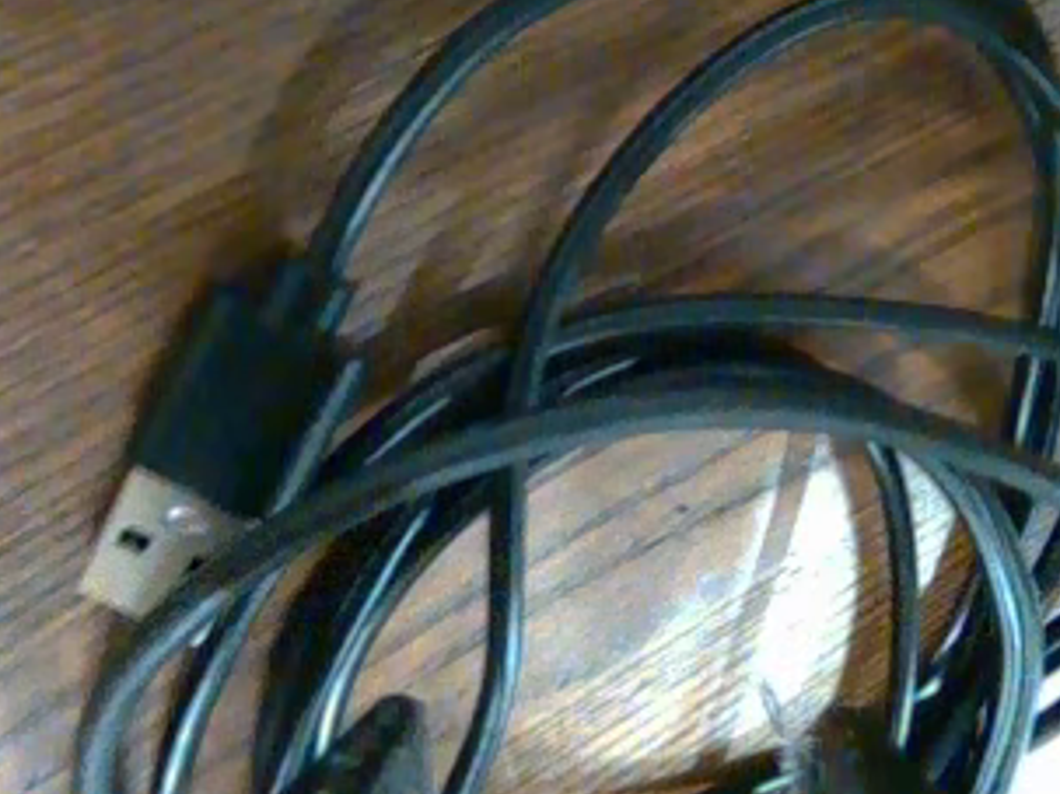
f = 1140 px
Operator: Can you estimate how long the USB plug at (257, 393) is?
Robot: Maybe 1.4 in.
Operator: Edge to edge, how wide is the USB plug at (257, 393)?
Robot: Around 0.6 in across.
